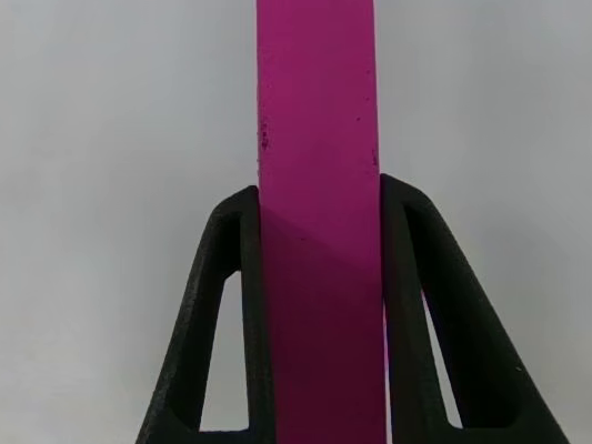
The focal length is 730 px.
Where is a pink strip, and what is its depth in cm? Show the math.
Pixel: (318, 159)
Edges: (260, 194), (378, 191)
Apparent span = sqrt((378 - 260)^2 + (194 - 191)^2) = 118 px
Physical span: about 2.0 cm
Distance from the camera = focal length * physical span / apparent span = 730 * 2.0 / 118 = 12.4 cm
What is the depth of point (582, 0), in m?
0.21
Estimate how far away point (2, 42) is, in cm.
20.3
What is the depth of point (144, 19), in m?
0.20
